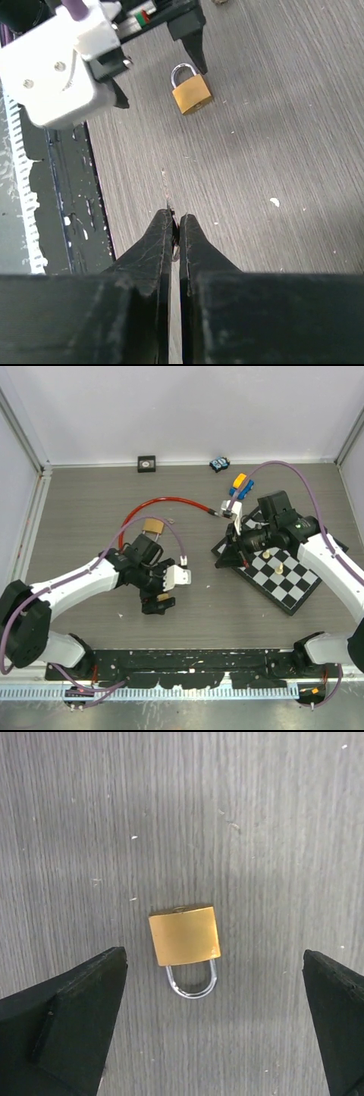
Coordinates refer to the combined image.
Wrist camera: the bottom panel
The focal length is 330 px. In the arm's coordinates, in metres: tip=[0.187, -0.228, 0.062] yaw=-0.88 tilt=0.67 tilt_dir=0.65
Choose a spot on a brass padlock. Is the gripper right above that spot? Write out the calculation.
Brass padlock: pixel (185, 936)
Going straight down, the gripper lands at: (211, 935)
Offset right in the picture ≈ -0.015 m
Offset up in the picture ≈ -0.001 m
Picture right, in the arm's axes = (cos(yaw), sin(yaw)) = (cos(-0.88), sin(-0.88)) = (0.637, -0.771)
Picture up, in the arm's axes = (-sin(yaw), cos(yaw)) = (0.771, 0.637)
Move = offset right × picture right + offset up × picture up = -0.015 × (0.637, -0.771) + (-0.001) × (0.771, 0.637) = (-0.010, 0.011) m
New position = tip + move = (0.187, -0.228) + (-0.010, 0.011) = (0.177, -0.217) m
Length of the move = √((-0.010)² + 0.011²) = 0.015 m
Lined up (within 0.02 m)? 0.015 < 0.02, so yes
